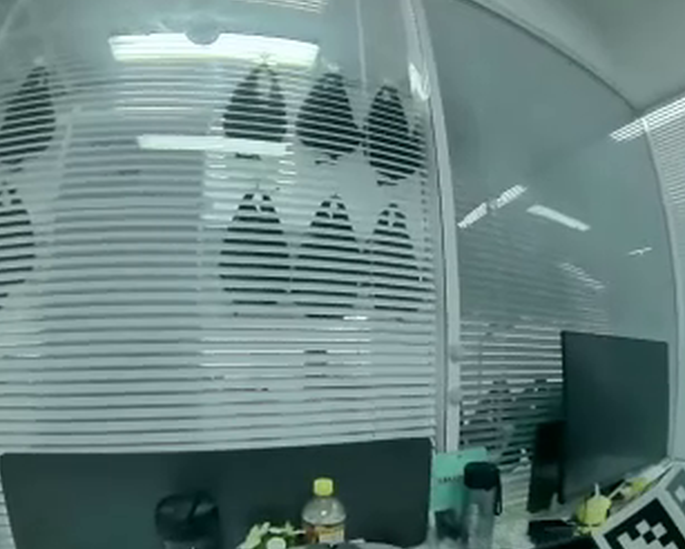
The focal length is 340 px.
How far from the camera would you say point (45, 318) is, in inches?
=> Around 19 inches
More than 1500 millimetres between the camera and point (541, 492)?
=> No
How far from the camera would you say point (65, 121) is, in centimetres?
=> Around 59 centimetres
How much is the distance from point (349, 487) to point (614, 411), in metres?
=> Around 0.66 metres
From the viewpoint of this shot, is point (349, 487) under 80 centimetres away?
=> Yes
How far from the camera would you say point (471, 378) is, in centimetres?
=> Around 72 centimetres
